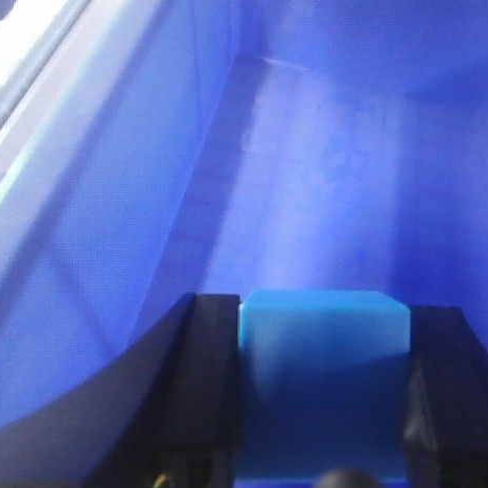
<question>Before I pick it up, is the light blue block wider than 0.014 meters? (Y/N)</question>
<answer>Y.</answer>
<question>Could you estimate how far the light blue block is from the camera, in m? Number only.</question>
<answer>0.10</answer>
